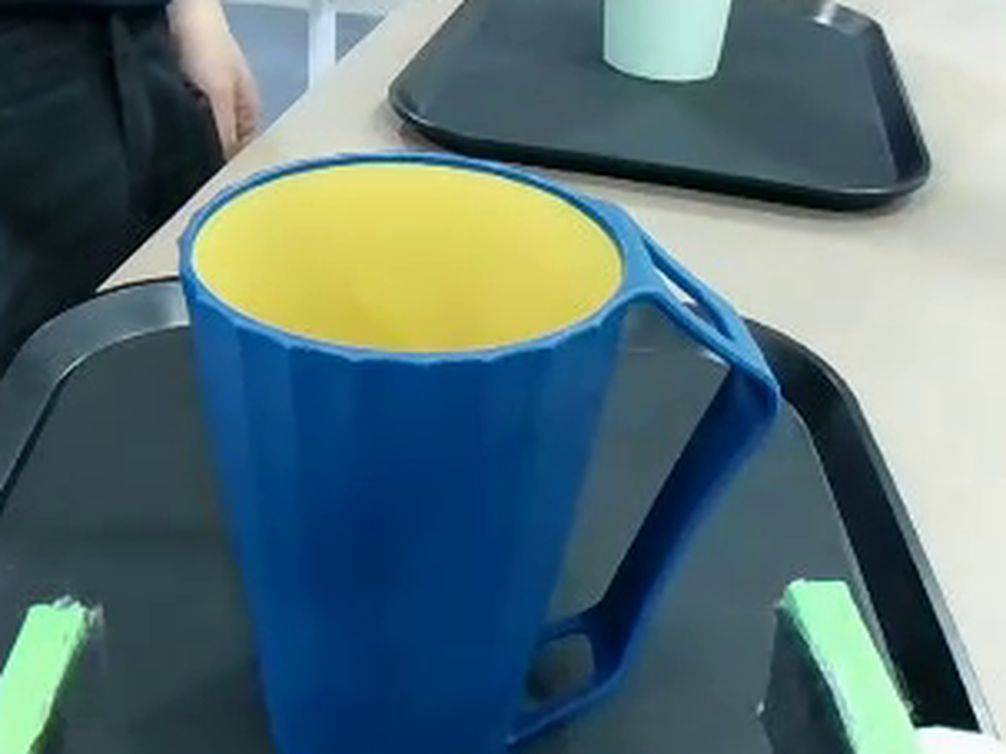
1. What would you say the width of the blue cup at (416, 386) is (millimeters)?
Close to 101 mm.
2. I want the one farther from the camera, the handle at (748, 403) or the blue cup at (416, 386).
The handle is further away.
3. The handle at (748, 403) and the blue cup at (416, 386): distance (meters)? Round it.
Approximately 0.07 m.
